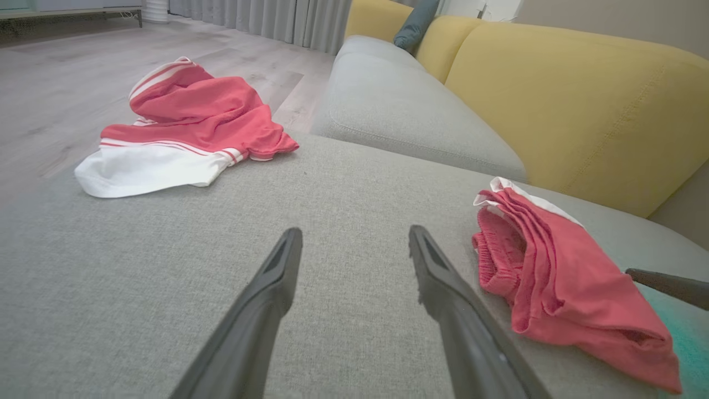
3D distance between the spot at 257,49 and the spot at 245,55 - 40.8 cm
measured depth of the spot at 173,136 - 31.1 cm
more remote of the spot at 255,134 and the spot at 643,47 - The spot at 643,47
